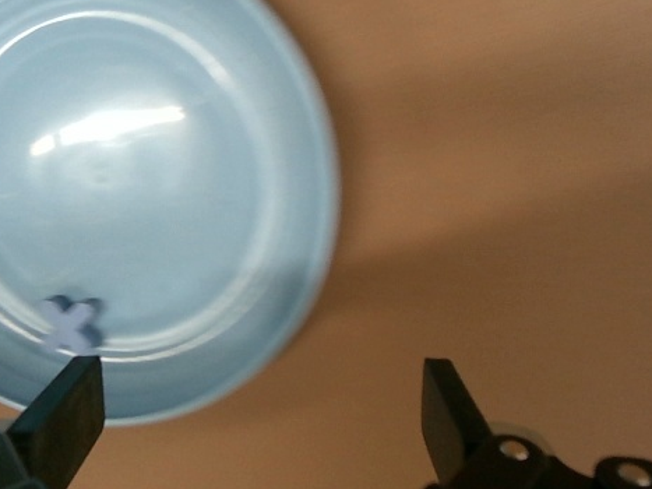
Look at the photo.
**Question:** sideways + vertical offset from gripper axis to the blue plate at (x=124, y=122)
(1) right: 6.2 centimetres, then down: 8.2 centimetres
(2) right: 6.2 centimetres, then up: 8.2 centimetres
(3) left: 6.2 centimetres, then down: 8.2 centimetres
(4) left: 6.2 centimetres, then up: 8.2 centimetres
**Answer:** 4

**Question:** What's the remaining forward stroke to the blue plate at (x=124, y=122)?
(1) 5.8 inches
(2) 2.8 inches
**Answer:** 2

